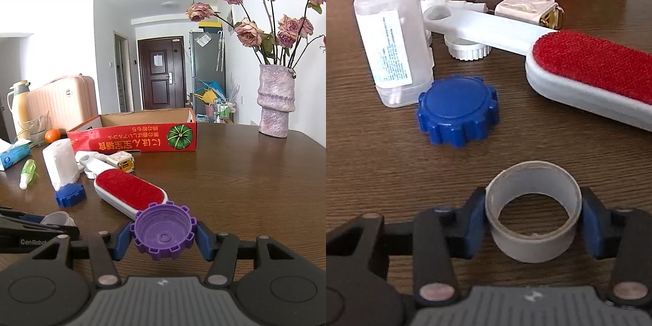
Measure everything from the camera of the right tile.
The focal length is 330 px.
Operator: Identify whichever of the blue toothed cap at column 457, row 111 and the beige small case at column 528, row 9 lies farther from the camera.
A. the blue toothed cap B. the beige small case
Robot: B
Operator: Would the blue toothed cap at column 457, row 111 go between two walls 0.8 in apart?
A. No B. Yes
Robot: A
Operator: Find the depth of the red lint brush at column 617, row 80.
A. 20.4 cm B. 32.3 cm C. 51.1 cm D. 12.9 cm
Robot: A
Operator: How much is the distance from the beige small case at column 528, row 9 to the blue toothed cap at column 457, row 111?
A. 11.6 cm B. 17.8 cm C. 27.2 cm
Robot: A
